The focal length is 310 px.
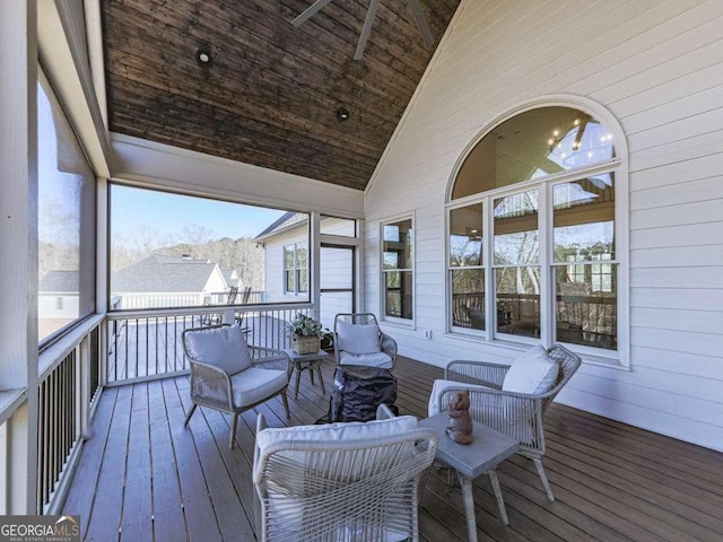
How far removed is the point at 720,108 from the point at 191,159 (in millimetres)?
5830

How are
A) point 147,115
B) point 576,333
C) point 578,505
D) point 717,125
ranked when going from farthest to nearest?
point 147,115 → point 576,333 → point 717,125 → point 578,505

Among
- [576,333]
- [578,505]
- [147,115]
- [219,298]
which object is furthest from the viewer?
[219,298]

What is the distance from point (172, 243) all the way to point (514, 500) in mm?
4985

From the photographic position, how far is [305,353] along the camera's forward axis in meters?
3.79

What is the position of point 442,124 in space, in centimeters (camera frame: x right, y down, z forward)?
(127, -229, 493)

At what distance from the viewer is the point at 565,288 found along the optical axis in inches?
140

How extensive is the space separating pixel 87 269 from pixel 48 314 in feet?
6.18

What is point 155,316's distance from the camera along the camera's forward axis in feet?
14.4

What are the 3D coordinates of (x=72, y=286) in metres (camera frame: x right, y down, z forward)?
(-2.53, 0.13, 2.76)

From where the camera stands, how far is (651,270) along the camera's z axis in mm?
2885

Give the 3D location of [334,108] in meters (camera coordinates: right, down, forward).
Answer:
(-0.42, -2.59, 5.04)

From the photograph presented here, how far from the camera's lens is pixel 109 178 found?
4113mm

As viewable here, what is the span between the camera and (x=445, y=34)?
16.0 feet

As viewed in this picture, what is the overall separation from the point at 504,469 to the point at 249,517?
176 centimetres

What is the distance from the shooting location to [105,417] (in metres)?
3.13

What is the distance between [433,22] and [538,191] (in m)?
3.00

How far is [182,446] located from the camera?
2.59 m

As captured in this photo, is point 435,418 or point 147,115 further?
point 147,115

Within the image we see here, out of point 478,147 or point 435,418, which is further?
point 478,147

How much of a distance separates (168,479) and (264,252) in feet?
13.8

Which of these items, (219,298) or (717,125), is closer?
(717,125)

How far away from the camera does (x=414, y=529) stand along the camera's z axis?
1.29m
